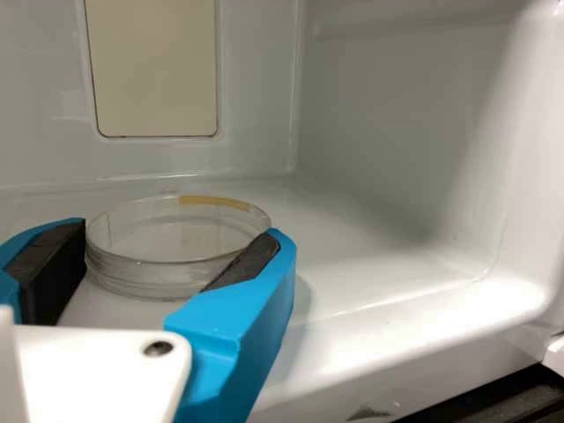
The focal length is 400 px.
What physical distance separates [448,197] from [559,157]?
0.054 meters

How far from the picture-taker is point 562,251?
161 mm

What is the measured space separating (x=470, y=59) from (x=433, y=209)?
7.5 cm

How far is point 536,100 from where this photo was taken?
0.163 metres

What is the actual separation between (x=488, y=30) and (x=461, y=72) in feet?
0.069

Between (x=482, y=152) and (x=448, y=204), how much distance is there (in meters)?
0.031

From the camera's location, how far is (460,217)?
0.648 feet

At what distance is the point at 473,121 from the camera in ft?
0.620

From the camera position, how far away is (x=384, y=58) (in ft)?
0.775

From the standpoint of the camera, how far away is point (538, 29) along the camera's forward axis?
0.160 metres

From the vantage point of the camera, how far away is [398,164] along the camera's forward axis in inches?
9.12

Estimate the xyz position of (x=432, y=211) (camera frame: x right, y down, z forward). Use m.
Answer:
(0.080, 0.000, 0.213)

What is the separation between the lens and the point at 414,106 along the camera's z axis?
219mm

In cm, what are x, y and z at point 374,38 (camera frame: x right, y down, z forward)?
(5.6, -10.4, 24.1)

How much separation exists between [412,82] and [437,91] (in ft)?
0.061

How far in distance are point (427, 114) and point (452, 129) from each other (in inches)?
0.72

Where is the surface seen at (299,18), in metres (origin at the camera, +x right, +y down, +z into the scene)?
(0.012, -0.140, 0.291)

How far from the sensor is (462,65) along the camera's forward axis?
192mm
